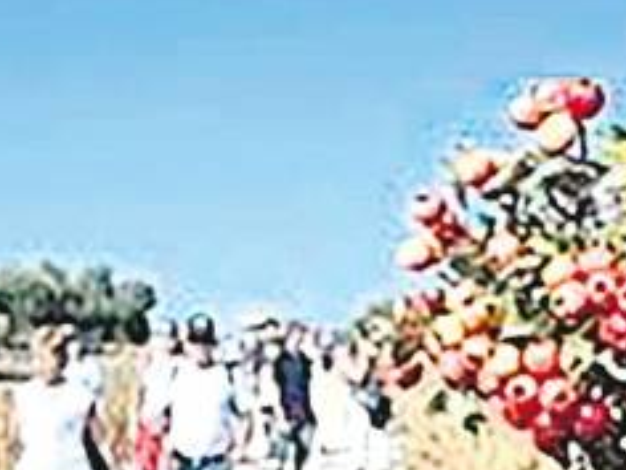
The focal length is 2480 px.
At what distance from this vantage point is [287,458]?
2268 centimetres

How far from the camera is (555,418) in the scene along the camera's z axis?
260cm

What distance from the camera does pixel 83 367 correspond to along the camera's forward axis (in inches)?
519

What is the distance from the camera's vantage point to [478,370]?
8.70ft

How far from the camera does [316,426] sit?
2477cm

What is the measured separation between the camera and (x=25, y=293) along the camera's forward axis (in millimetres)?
71279

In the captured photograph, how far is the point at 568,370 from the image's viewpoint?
2.60 meters

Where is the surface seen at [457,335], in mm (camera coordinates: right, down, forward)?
(155, 108, 2672)

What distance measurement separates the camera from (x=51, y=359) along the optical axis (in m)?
12.3

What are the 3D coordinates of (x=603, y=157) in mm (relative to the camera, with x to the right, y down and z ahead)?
(306, -81, 2647)

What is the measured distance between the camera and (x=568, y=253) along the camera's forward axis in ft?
8.56

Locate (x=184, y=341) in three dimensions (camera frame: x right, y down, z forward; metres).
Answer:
(-0.73, 0.60, 14.11)
